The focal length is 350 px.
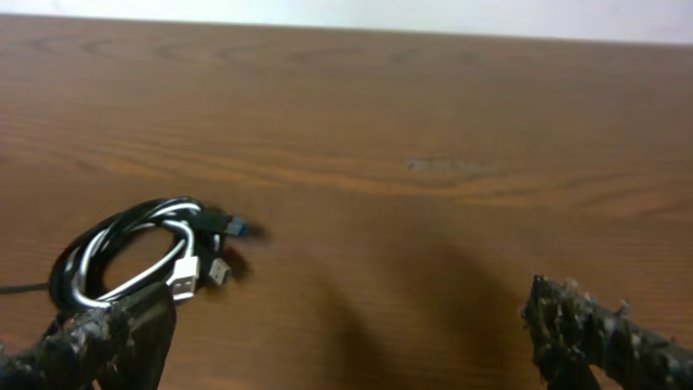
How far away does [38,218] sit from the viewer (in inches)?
10.84

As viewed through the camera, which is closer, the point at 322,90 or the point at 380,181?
the point at 380,181

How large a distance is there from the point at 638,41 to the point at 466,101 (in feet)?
1.060

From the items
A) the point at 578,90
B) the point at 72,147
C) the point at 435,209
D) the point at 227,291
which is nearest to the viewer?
the point at 227,291

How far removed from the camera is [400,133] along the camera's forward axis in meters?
0.349

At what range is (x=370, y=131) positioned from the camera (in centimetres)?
35.2

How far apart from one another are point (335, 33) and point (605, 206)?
0.407 m

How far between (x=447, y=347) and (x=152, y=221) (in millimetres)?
217

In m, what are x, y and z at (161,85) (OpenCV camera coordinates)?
(-0.216, -0.129, 0.415)

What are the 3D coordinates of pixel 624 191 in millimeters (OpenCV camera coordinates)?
(236, -2, 293)

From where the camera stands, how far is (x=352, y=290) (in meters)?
0.232

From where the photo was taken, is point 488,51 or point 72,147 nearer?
point 72,147

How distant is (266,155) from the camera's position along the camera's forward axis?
1.074 ft

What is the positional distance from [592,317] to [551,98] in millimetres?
397

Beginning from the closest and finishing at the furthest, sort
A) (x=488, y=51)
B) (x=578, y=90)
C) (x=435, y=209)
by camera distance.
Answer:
(x=435, y=209), (x=578, y=90), (x=488, y=51)

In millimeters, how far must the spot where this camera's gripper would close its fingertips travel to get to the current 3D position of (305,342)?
128

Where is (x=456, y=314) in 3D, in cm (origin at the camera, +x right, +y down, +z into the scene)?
(7.1, 7.6, 22.0)

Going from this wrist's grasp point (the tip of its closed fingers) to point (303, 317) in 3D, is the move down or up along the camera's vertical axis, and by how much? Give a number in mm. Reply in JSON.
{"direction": "down", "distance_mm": 43}

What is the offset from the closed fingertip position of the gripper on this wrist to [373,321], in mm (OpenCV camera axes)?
(19, 44, 123)

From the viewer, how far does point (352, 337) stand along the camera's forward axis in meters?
0.211

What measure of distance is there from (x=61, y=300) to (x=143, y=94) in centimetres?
26.6

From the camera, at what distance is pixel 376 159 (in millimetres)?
322

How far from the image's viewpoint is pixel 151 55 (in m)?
0.469

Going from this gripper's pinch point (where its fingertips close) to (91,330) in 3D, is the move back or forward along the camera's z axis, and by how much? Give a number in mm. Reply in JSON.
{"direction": "back", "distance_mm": 25}

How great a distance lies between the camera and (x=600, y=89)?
40.7 centimetres

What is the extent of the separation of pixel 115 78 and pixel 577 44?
618 mm

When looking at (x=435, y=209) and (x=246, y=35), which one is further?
(x=246, y=35)
